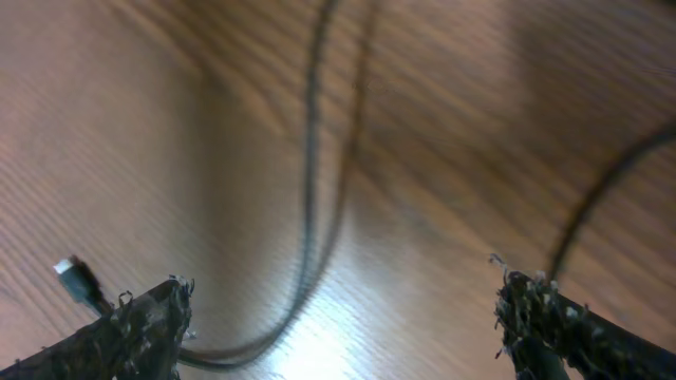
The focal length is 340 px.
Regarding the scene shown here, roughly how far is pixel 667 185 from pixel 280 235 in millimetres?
192

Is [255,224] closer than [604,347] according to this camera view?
No

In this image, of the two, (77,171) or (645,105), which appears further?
(77,171)

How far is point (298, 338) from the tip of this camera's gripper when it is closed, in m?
0.106

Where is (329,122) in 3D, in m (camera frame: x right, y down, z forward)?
(-0.003, -0.036, 0.189)

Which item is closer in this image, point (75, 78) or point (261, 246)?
point (261, 246)

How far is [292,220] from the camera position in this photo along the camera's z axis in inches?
7.50

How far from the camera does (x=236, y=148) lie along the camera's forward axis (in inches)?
7.78

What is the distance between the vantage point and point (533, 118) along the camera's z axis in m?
0.172

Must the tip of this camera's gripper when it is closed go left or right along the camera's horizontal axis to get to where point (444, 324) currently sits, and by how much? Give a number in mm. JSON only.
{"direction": "right", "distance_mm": 56}

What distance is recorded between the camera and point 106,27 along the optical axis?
0.215 m

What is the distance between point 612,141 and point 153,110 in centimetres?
25.0

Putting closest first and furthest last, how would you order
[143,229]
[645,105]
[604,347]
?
[604,347]
[645,105]
[143,229]

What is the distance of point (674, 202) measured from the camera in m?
0.160

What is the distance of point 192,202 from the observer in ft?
0.659

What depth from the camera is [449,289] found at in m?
0.176

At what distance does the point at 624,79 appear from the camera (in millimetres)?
166

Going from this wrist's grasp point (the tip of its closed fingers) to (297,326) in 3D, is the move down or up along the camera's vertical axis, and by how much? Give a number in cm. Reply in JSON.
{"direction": "down", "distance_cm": 4.1}

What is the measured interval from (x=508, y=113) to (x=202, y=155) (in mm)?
170

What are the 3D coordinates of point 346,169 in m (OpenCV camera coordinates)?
(0.007, -0.010, 0.187)

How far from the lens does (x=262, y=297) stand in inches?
7.55

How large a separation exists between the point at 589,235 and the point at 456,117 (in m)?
0.087

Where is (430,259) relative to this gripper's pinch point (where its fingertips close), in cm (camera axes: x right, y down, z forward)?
(5.0, 0.2, 8.3)

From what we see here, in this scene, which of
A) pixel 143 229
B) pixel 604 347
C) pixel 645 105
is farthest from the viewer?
pixel 143 229

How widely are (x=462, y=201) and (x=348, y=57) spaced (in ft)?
0.324

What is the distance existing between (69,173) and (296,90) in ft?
0.511

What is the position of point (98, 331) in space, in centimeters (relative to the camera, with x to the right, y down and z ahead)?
(-5.0, 3.0, 7.2)
